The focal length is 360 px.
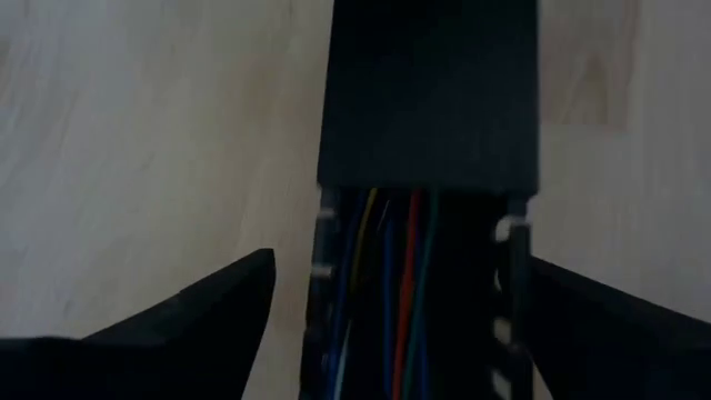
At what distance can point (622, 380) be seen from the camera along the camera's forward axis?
0.064 meters

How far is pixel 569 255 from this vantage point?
11.9cm

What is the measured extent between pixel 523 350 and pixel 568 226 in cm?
5.4

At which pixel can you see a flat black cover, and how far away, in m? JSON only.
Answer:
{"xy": [428, 89], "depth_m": 0.087}

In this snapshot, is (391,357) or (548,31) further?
(548,31)

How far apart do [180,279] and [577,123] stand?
155 mm

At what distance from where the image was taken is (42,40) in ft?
0.529

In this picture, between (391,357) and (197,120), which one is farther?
(197,120)

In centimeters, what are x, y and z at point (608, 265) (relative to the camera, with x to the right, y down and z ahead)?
(8.2, 2.0, 11.7)

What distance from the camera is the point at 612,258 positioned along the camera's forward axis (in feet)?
0.383

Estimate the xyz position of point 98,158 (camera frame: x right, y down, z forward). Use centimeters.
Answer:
(-10.7, -1.9, 14.7)

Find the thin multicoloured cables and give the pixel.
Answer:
[387, 293]

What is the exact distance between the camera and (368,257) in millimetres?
102

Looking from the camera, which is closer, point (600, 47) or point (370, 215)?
point (370, 215)

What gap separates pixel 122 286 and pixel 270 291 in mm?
73

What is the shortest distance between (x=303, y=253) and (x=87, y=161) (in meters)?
0.101

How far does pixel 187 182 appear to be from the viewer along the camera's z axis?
140 millimetres

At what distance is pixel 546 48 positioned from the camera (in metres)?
0.133

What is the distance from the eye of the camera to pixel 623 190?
4.75 inches
